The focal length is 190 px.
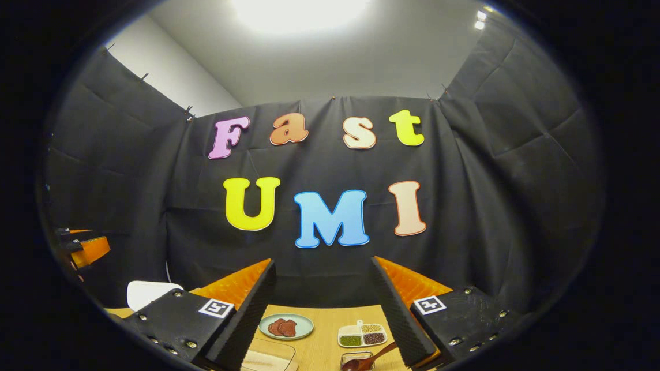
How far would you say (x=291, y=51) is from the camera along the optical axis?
1.649 m

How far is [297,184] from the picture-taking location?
36.10 inches

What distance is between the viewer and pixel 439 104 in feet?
3.443

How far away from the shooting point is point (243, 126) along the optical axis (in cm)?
102.9

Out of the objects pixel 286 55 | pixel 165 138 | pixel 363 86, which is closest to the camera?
pixel 165 138

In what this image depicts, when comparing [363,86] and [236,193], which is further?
[363,86]

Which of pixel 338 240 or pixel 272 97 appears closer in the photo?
pixel 338 240

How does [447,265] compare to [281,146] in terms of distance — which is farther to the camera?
[281,146]

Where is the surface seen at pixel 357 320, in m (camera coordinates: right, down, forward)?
(0.120, 0.609, 0.543)

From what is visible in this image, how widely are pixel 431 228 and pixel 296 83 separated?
2.602 metres

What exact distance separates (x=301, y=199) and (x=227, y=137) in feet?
2.188

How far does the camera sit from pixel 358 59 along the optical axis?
175.3 centimetres

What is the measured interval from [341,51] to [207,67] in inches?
73.75

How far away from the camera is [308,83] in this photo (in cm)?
227.9

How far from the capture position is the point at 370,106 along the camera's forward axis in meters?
1.088

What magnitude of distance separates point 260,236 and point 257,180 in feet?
1.093

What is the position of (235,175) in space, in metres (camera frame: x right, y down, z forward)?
(-0.519, -0.060, 0.928)

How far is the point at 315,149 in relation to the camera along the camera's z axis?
978mm

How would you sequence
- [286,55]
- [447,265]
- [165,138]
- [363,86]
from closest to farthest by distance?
[447,265], [165,138], [286,55], [363,86]

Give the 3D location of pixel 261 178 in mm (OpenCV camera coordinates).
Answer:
(-361, -40, 923)

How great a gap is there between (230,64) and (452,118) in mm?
2650

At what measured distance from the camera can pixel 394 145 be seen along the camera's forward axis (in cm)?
97.4

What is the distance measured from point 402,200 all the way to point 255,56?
8.107 ft
